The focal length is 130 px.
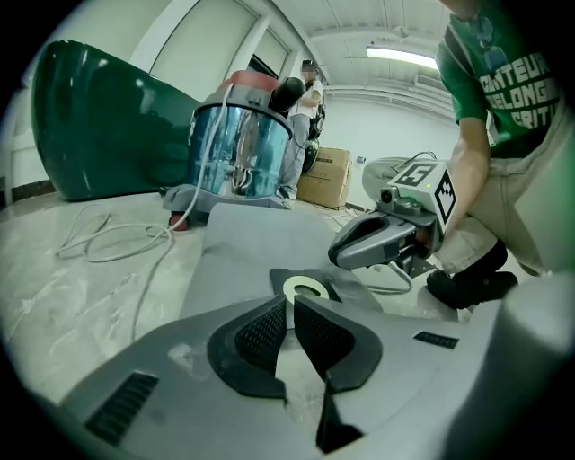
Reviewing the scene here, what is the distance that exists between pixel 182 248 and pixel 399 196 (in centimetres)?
38.4

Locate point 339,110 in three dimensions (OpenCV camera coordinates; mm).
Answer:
(1108, -2746, 2404)

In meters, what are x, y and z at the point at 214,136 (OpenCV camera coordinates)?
(-0.173, -0.214, 0.249)

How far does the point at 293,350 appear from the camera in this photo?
4.57 inches

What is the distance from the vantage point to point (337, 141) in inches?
102.15

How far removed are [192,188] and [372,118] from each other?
353.4 cm

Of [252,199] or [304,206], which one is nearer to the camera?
[252,199]

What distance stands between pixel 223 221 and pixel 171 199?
0.494 ft

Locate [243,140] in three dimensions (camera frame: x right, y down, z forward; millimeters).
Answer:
(-109, -206, 270)

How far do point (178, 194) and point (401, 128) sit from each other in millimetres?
3595

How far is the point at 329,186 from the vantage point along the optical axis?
1437mm

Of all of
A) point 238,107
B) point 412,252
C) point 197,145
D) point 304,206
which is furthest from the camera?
point 304,206

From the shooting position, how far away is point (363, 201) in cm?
261.7

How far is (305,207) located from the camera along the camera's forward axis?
3.648 ft

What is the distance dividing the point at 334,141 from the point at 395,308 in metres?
3.30

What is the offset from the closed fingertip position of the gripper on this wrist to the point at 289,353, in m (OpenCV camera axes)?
(-0.009, 0.075, 0.003)

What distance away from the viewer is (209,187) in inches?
11.55

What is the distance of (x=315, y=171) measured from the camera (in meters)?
1.45

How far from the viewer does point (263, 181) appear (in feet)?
1.14

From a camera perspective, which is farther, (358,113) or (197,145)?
(358,113)

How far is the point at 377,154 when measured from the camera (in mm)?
2275

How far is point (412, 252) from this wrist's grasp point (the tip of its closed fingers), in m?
0.16

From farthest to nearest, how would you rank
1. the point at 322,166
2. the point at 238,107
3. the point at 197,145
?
the point at 322,166 > the point at 197,145 > the point at 238,107

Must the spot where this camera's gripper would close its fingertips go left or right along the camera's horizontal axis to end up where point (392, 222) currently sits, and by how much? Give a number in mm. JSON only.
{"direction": "right", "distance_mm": 127}

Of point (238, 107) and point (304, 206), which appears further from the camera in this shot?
point (304, 206)

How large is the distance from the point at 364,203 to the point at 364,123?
1757 mm

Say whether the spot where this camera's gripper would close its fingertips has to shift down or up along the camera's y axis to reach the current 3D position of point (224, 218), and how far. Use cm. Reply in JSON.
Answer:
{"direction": "up", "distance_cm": 7.5}
